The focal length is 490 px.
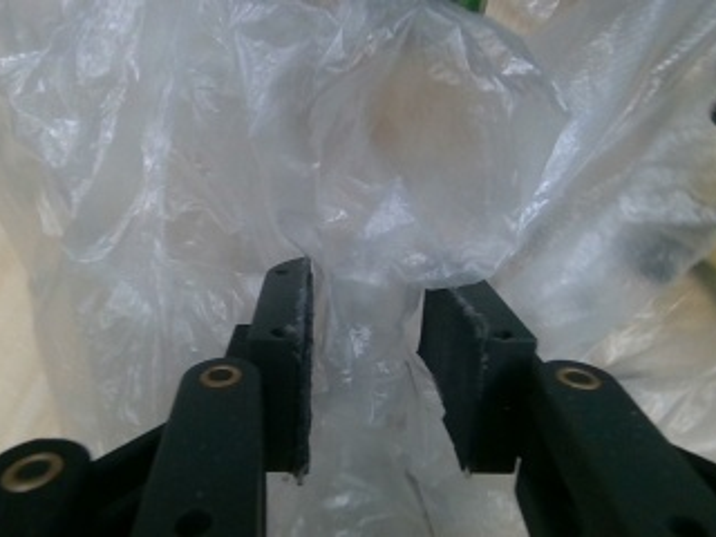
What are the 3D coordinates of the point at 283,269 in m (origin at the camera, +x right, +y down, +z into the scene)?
(-0.015, 0.000, 0.097)

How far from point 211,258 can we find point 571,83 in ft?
0.371

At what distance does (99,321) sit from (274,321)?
5.4 cm

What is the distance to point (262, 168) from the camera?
0.419 ft

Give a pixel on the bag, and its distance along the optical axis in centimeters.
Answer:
(189, 135), 13.9 centimeters

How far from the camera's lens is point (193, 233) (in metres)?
0.123

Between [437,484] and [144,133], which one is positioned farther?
[144,133]

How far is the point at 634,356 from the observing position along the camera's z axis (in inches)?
4.33

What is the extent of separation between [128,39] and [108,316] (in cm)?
9.6

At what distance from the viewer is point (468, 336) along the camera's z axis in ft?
0.256

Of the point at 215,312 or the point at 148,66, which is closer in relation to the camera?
the point at 215,312

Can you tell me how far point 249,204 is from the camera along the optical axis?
0.407ft

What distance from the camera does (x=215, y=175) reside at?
13.1cm

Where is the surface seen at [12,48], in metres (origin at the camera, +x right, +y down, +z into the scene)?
(-0.112, -0.071, 0.148)

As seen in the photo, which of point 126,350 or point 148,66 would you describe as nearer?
point 126,350

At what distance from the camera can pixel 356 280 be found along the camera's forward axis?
10.7cm

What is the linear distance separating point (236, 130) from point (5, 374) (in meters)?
0.089

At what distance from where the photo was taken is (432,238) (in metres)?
0.113
